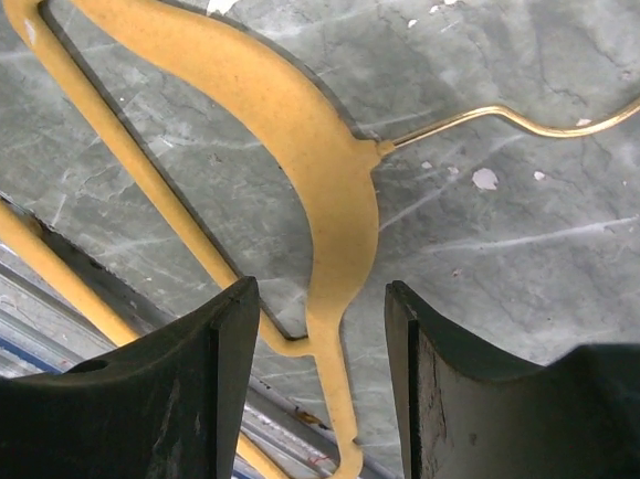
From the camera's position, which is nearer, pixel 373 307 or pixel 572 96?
pixel 572 96

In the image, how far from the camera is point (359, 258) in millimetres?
151

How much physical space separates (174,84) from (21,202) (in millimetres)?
80

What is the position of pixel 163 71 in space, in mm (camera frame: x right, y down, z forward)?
(-43, -47, 121)

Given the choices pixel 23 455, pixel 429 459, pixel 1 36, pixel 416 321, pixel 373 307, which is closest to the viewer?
pixel 23 455

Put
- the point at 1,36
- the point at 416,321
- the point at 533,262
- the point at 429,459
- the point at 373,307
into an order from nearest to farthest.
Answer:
the point at 429,459, the point at 416,321, the point at 1,36, the point at 533,262, the point at 373,307

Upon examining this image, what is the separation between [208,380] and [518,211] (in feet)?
0.338

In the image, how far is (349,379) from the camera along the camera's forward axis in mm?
199

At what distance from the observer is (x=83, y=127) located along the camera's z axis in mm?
135

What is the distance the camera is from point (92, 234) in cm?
16.3

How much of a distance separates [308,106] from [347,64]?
15 millimetres

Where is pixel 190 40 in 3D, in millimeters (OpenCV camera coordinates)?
(-33, -51, 110)

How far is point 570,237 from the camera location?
0.138 meters

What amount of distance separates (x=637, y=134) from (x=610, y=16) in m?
0.034

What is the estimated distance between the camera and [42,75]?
0.414 ft

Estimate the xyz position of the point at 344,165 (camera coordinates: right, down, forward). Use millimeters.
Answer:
(7, -22, 128)

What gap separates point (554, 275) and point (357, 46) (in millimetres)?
103

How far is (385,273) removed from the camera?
0.515 feet

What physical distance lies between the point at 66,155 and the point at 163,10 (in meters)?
0.062

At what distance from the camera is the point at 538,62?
10.7 centimetres

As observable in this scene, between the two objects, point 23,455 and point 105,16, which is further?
point 105,16

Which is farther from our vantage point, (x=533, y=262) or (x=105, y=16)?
(x=533, y=262)

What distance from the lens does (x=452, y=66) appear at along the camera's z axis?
110 millimetres
